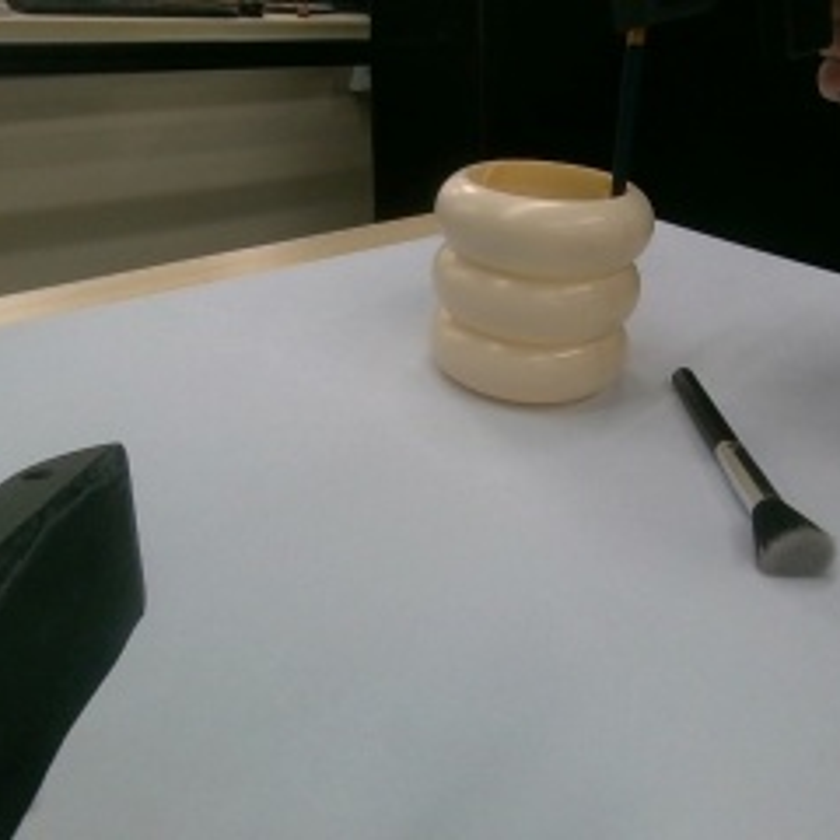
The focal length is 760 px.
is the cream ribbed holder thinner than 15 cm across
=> Yes
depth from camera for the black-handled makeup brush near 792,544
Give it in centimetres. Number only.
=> 26.5
